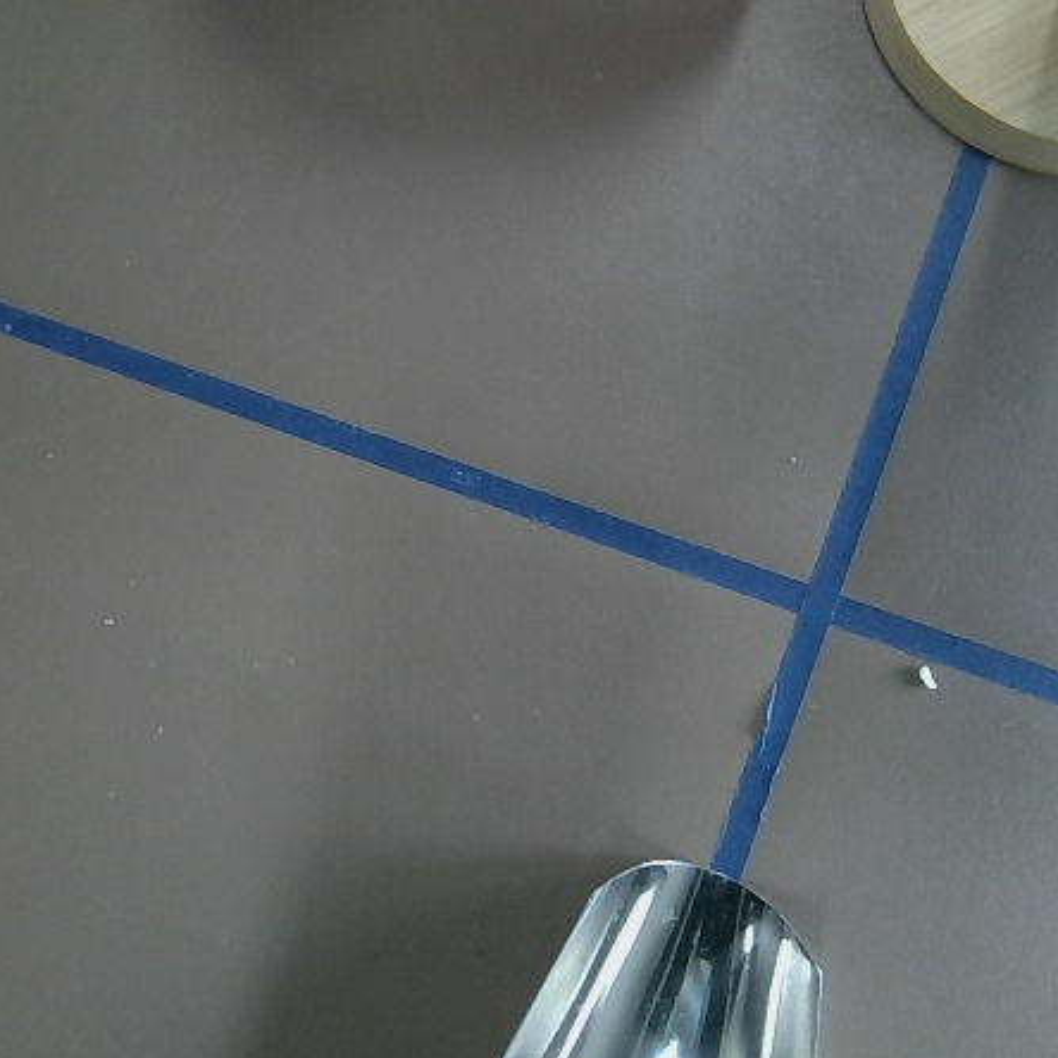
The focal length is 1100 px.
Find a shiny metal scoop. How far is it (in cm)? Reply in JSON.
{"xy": [668, 1030], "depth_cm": 31.8}
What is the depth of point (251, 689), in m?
0.36
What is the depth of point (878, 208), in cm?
36.1
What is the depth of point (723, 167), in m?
0.37
